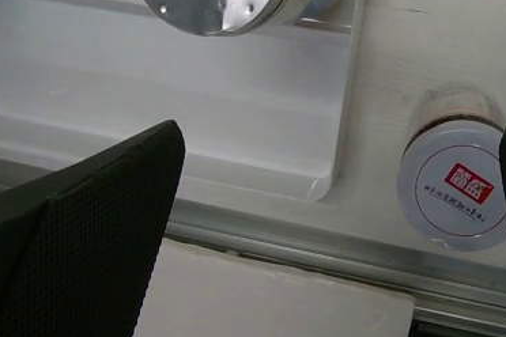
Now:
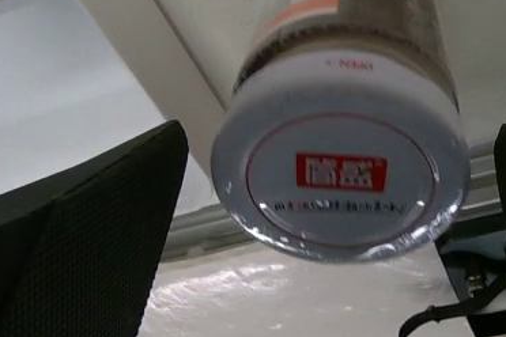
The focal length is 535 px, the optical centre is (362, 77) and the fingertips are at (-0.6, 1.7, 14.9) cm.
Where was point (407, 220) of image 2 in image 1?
[480, 230]
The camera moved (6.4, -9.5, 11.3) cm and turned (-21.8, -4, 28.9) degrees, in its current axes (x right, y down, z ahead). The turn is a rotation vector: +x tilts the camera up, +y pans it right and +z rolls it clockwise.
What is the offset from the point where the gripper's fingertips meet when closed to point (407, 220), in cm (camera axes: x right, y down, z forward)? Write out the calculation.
In image 1: (480, 230)
Lens distortion: small
Without the rotation = (480, 230) rotated by (21.8, 4, -28.9) degrees = (526, -54)
Parallax in y = -54 - 220 = -274 px
Pixels from centre = -54 - 77 = -131 px
Depth = (focal length * move down - pixels from centre * move ahead) / parallax = (535 * (-9.5) - (-131) * 11.3) / (-274) = (-5082.5 - (-1480.3)) / (-274) = -3602.2 / (-274) = 13.1 cm
Right of the camera = (x - centre x) * depth / focal length = (407 - 362) * 13.1 / 535 = 1.1 cm
Down from the camera = (y - centre y) * depth / focal length = (220 - 77) * 13.1 / 535 = 3.5 cm
From the fingertips = (right, down, depth) - fingertips = (1.1, 3.5, 13.1) - (-0.6, 1.7, 14.9) = (1.7, 1.8, -1.8) cm
Would the fingertips close on that exact spot? maybe
